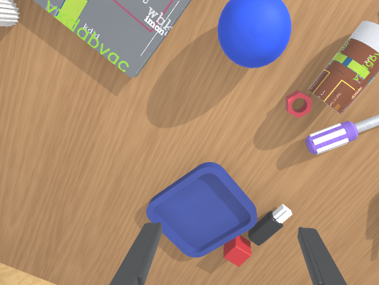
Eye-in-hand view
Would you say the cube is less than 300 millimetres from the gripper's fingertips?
Yes
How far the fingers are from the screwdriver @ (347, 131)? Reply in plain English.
From the fingertips, the distance to the screwdriver @ (347, 131) comes to 144 millimetres.
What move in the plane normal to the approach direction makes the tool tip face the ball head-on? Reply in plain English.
The planar move that aligns the end effector with the ball is 14 millimetres to the right and 92 millimetres up.
